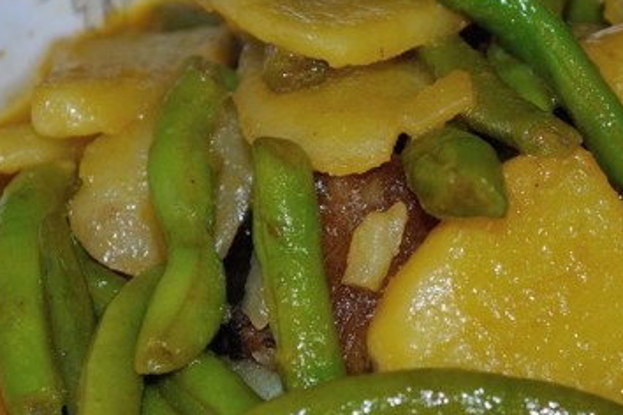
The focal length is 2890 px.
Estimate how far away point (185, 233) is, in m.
0.432
